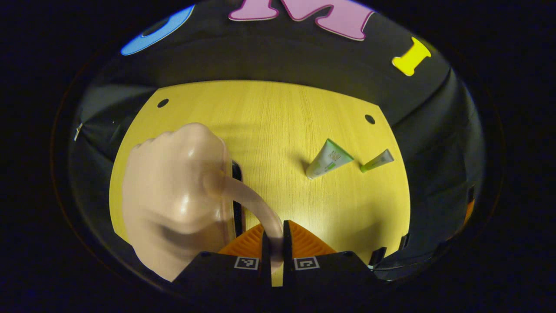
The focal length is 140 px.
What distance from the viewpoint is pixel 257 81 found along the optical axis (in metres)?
0.45

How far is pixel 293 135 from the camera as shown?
0.37m

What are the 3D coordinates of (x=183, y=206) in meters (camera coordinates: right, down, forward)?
(-0.103, 0.060, 0.119)

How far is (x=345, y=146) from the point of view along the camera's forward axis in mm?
375

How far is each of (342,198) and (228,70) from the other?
578 millimetres

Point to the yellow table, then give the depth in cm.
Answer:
(269, 113), 39.4 cm

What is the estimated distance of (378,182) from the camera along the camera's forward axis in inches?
13.82

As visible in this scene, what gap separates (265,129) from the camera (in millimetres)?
369

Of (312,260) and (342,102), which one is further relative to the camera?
(342,102)

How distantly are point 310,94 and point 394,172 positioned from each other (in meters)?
0.46

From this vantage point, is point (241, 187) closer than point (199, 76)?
Yes

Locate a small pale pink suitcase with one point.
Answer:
[173, 204]

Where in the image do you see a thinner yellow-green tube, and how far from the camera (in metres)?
[377,160], 0.295 metres

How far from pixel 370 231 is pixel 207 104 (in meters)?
0.68

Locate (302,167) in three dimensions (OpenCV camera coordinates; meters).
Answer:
(0.062, 0.024, 0.338)

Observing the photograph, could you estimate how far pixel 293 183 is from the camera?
0.32m

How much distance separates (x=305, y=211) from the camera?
0.963ft

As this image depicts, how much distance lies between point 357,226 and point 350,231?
25 mm

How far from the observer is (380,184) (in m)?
0.35

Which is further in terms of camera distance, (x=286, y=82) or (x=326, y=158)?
(x=286, y=82)
